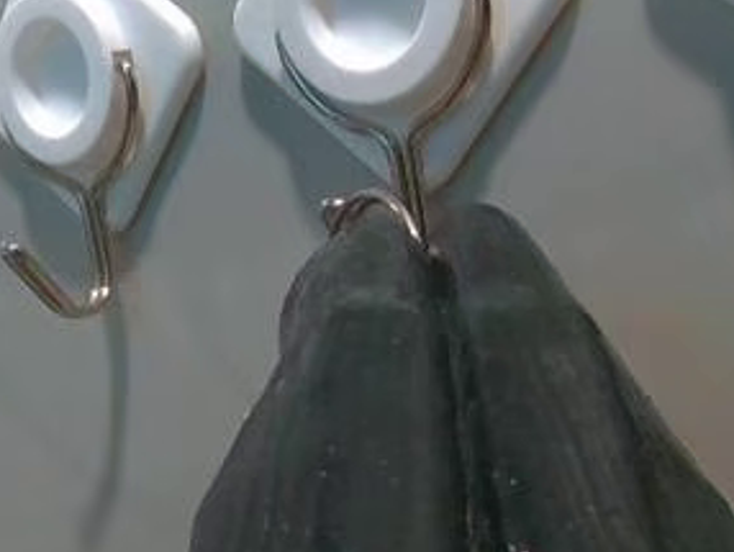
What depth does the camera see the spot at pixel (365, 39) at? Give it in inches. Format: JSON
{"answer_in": 5.1}
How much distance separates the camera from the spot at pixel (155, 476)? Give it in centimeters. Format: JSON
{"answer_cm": 18.1}
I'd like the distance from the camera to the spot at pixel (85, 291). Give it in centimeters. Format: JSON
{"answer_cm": 18.1}
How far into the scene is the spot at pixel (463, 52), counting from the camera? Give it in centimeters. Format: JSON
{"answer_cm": 12.2}
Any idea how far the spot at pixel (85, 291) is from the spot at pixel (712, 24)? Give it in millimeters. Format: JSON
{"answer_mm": 115}
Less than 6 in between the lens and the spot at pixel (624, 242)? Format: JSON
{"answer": true}
